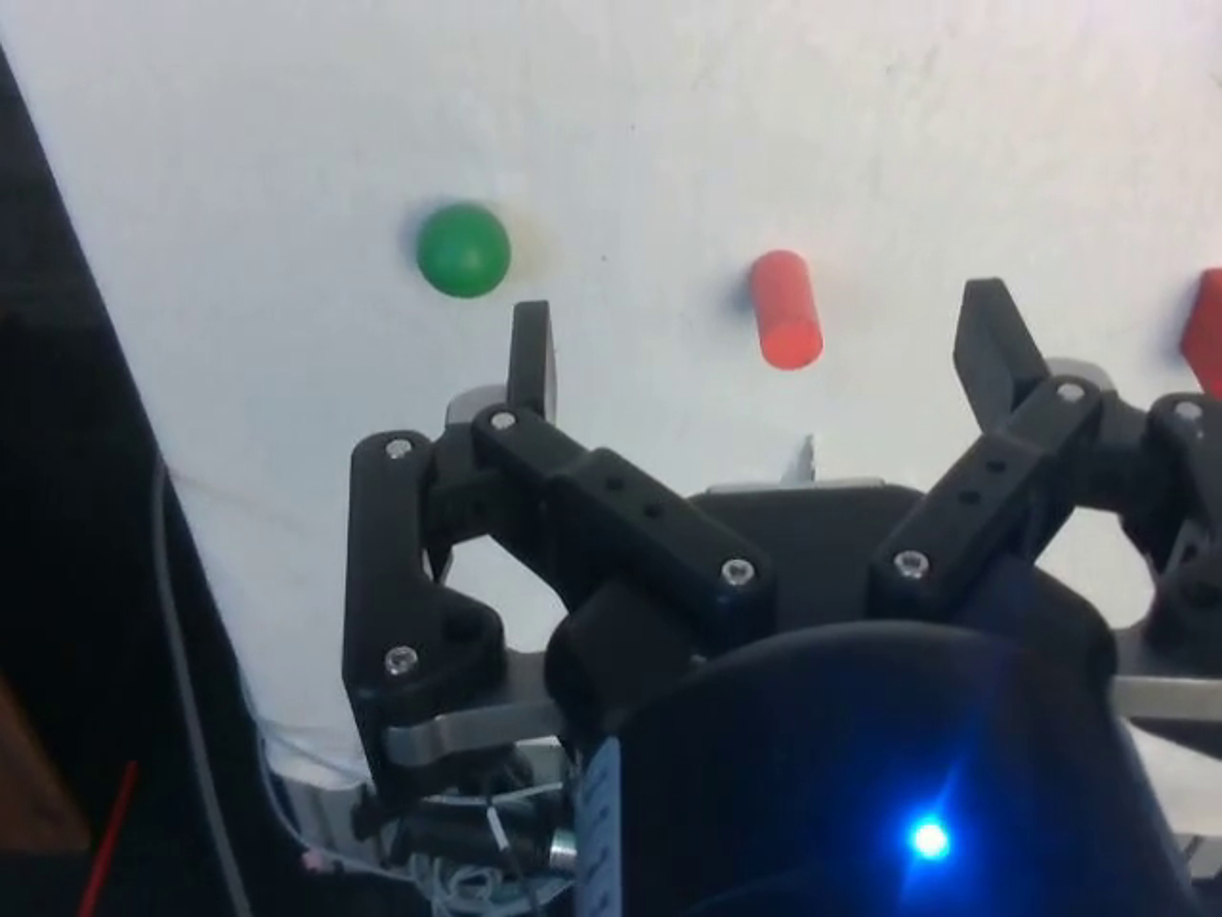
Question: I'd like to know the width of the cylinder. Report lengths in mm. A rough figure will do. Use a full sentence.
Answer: A gripper closing on the cylinder needs an opening of about 27 millimetres.

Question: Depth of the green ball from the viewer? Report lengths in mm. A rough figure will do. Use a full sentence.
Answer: In camera coordinates, the green ball has a depth of 532 millimetres.

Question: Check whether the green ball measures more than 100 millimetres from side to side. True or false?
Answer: false

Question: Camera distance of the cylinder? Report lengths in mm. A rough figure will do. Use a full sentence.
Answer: The cylinder is at a depth of 539 millimetres.

